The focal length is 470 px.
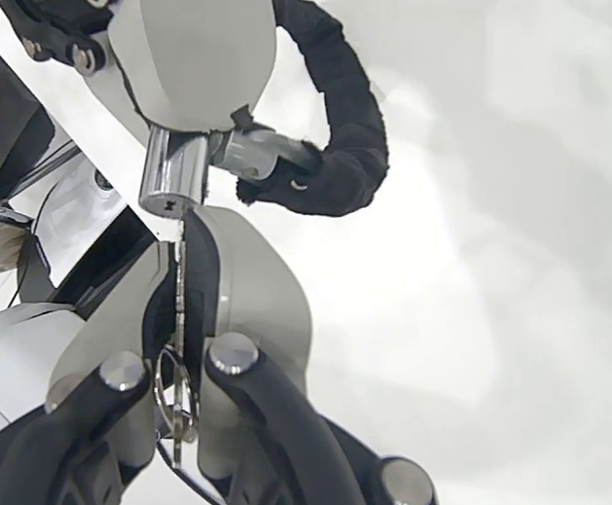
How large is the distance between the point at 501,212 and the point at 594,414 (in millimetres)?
185

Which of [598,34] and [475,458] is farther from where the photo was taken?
[475,458]

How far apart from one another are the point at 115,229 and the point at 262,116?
52.5 centimetres

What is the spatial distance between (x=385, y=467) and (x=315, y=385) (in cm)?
40.9

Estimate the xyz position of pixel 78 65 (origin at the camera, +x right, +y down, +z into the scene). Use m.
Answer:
(-0.067, -0.056, 0.126)

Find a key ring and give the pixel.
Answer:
(172, 397)

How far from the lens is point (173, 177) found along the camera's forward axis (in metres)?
0.121

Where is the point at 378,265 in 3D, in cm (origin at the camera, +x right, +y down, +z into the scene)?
(5.8, 1.1, 41.5)

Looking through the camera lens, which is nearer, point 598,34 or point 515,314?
point 598,34

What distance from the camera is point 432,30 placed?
1.115ft

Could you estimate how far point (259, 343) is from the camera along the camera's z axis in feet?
0.312

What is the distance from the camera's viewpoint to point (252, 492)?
0.255 ft

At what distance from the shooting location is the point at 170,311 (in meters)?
0.109

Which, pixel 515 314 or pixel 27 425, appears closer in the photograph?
pixel 27 425

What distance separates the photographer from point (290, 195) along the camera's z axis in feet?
0.521

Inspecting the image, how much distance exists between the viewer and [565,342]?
0.402 meters

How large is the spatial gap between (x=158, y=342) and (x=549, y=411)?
41.3 cm

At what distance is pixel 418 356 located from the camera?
43.7 centimetres
